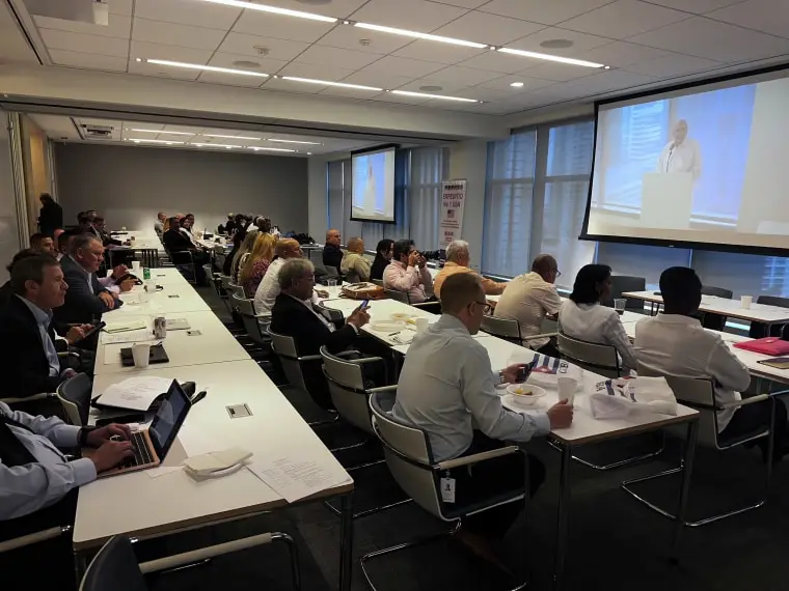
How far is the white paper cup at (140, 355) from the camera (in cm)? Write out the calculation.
Edges: (140, 343), (140, 368)
Actual span ≈ 13.4 cm
Span in the image = 368 − 343 = 25 px
Focal length ≈ 530 px
Distance from the camera = focal length × actual span ÷ span in the image = 530 × 13.4 ÷ 25 = 284.1 cm
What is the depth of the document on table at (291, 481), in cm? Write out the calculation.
Edges: (247, 465), (347, 483)
Actual span ≈ 33.0 cm
Span in the image = √((347 − 247)² + (483 − 465)²) = 102 px
Distance from the camera = focal length × actual span ÷ span in the image = 530 × 33.0 ÷ 102 = 171.5 cm
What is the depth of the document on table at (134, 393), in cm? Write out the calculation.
Edges: (95, 403), (172, 379)
Actual span ≈ 35.2 cm
Span in the image = √((172 − 95)² + (403 − 379)²) = 81 px
Distance from the camera = focal length × actual span ÷ span in the image = 530 × 35.2 ÷ 81 = 230.3 cm
